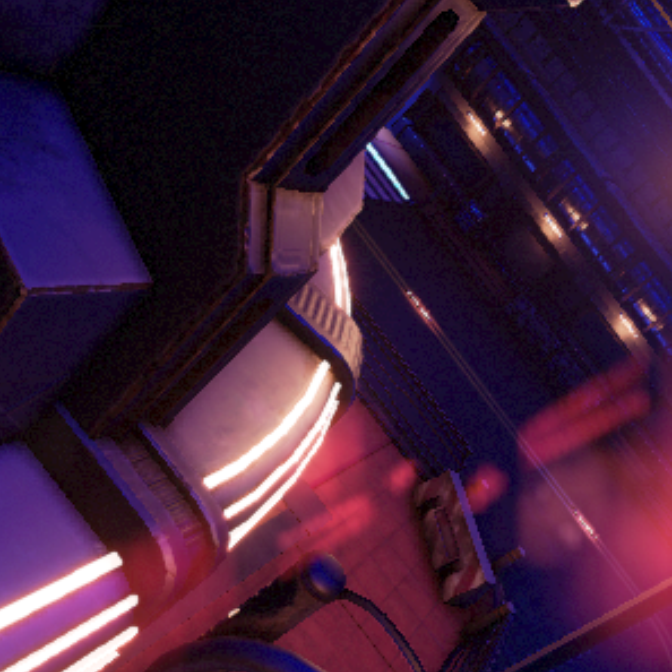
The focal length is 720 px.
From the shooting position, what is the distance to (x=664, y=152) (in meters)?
28.5

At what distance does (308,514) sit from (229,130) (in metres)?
9.59

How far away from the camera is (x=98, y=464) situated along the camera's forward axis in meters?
2.34

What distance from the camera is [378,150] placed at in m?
28.8

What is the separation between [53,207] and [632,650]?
18.5 metres

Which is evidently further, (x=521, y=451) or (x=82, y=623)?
(x=521, y=451)

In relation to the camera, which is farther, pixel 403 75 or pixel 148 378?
pixel 148 378

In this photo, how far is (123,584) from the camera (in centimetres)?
233

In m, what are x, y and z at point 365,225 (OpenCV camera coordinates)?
(1.02, -3.10, 22.74)

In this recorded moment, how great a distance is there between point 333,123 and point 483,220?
1144 inches

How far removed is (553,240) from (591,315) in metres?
3.43

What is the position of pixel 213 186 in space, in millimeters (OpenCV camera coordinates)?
(-298, -361, 2049)

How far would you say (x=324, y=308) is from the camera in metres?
4.48

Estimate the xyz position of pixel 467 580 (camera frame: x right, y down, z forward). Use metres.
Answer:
(2.27, 4.24, 11.87)

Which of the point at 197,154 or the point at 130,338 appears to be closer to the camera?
the point at 197,154

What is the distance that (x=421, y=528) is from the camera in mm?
13078

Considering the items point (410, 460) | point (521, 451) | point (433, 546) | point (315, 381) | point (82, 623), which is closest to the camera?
point (82, 623)

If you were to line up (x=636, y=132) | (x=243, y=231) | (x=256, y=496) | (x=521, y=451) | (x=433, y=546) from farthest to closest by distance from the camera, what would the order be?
(x=636, y=132) → (x=521, y=451) → (x=433, y=546) → (x=256, y=496) → (x=243, y=231)

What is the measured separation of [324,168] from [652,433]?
98.9 ft

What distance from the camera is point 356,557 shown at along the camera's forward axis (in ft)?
36.5

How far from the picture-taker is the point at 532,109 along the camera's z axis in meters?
30.0

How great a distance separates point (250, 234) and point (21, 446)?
1078 millimetres

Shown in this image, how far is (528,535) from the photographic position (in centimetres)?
1660
